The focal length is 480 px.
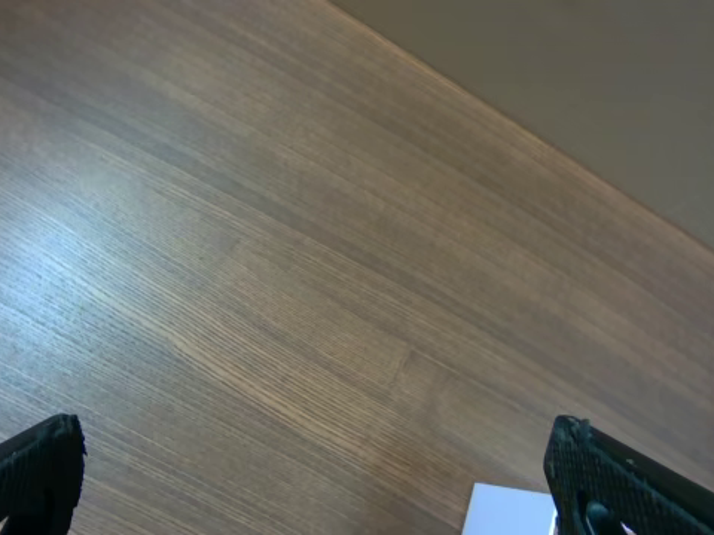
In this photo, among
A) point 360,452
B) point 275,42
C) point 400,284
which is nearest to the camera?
point 360,452

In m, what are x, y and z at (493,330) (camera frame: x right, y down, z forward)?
(0.118, 0.055, 0.432)

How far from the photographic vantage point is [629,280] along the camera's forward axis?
504 millimetres

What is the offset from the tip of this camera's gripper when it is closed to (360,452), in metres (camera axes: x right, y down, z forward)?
(0.011, 0.103, 0.264)

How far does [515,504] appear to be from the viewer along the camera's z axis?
324 mm

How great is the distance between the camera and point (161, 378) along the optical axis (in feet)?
1.084

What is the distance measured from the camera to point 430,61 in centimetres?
51.7

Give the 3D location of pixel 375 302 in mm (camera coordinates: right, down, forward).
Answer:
(15, 29, 405)

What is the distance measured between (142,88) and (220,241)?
158 mm

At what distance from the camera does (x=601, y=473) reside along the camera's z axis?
80 millimetres

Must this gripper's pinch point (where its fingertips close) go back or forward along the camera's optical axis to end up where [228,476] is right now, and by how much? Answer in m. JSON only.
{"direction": "forward", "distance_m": 0.229}

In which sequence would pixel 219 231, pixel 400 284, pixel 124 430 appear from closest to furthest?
1. pixel 124 430
2. pixel 219 231
3. pixel 400 284

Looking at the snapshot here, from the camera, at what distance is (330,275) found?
40.1 centimetres

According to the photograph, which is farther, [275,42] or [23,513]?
[275,42]

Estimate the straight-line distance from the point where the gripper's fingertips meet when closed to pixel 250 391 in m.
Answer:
0.268

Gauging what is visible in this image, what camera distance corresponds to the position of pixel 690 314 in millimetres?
514

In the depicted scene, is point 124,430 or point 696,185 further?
point 696,185

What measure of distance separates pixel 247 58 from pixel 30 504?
17.63 inches

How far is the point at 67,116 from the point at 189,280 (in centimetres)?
17.2

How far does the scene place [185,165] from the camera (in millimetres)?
393

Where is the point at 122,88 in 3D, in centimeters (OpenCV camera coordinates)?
(-20.2, -15.4, 39.9)

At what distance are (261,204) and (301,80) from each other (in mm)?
143

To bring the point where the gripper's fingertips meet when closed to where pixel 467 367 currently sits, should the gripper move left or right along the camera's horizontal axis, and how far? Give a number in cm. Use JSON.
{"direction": "right", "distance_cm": 10.0}

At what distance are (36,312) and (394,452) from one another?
278 mm

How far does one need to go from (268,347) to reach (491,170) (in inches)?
11.40

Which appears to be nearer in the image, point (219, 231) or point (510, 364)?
point (219, 231)

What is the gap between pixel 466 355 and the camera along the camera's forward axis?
1.362 ft
